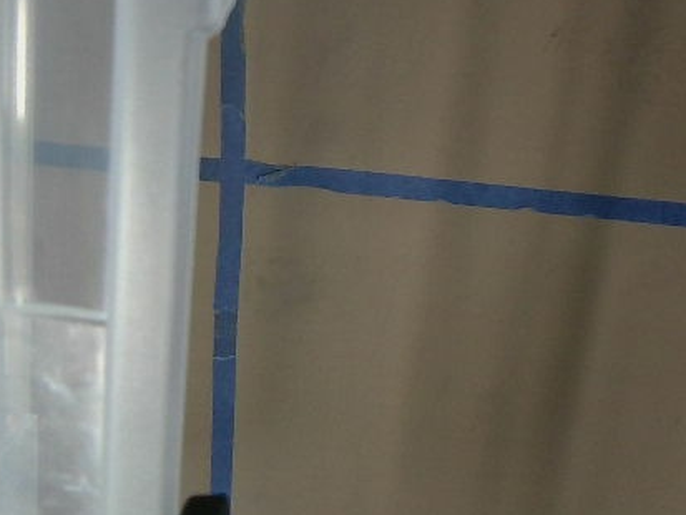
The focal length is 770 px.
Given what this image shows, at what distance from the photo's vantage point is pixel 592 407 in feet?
1.10

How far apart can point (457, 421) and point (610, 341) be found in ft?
0.25

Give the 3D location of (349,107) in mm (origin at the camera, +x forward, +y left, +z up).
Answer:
(307, -3, 60)

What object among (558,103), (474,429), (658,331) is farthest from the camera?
(474,429)

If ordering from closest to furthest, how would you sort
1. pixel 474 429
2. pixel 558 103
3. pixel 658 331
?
pixel 558 103, pixel 658 331, pixel 474 429

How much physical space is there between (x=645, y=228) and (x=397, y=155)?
0.11 metres

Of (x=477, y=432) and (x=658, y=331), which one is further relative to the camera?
(x=477, y=432)

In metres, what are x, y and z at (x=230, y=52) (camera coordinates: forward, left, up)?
(0.305, 0.044, 0.081)

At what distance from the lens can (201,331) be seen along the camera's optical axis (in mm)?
343

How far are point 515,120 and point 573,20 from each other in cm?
4.4

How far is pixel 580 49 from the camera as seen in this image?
290 mm

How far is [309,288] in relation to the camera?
1.088 feet

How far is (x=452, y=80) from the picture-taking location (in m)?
0.30

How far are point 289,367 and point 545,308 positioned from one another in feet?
0.37

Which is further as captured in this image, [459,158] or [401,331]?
[401,331]

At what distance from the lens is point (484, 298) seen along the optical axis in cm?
32.5

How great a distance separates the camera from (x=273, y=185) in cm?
31.9

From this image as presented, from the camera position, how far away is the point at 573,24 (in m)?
0.29

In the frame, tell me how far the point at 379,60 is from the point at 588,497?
216 millimetres

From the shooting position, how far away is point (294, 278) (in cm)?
33.1

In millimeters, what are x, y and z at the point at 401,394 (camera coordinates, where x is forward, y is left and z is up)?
(343, -26, -61)

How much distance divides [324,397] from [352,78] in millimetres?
140
